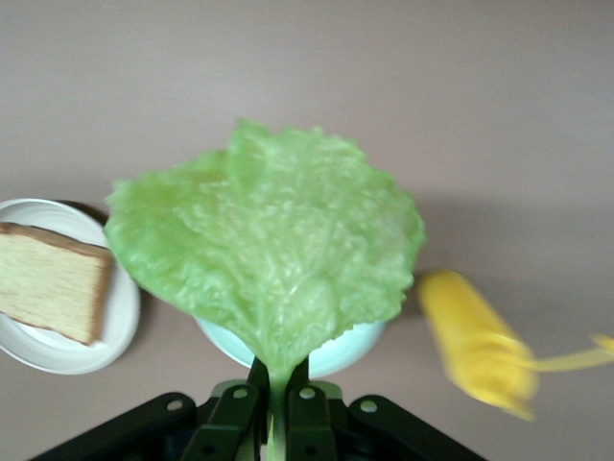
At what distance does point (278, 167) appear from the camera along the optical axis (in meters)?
0.14

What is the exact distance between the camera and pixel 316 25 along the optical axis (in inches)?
13.10

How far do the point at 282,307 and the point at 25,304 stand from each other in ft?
1.36

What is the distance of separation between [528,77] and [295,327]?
1.075 ft

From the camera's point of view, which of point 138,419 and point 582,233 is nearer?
point 138,419

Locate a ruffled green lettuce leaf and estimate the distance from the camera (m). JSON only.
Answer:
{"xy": [269, 259], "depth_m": 0.127}

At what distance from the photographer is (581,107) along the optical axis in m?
0.32

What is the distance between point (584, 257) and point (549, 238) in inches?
1.54

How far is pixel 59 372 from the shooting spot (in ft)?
1.36

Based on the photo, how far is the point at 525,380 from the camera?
0.23m

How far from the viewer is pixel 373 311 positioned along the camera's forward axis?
126 mm

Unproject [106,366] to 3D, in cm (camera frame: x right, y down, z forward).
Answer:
(-24.2, 16.0, 43.8)

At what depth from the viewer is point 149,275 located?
126 mm

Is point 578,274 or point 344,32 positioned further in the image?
point 578,274

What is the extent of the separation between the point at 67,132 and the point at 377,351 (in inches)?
15.61

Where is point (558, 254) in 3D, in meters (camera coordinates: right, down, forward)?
(0.240, 0.022, 0.354)

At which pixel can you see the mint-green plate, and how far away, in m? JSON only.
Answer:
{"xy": [345, 351], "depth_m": 0.376}

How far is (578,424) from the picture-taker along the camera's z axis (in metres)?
0.39
